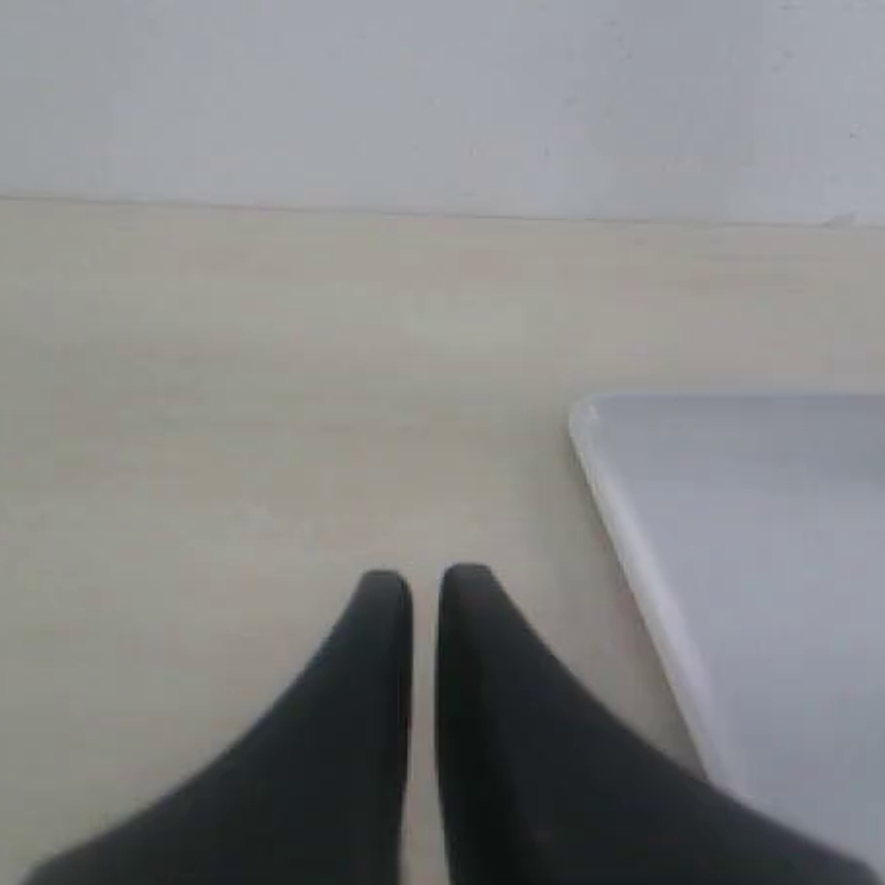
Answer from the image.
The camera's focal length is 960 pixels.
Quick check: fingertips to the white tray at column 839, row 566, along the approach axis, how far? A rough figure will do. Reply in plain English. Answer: Moving straight along its axis, the tool tip reaches the level of the white tray at column 839, row 566 after 25cm.
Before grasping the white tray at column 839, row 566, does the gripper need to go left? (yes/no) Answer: No.
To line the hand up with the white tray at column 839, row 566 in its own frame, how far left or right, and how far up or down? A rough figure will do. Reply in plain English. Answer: In the end effector's frame, pointing the fingers straight at the white tray at column 839, row 566 calls for a shift of 17cm to the right and 12cm down.
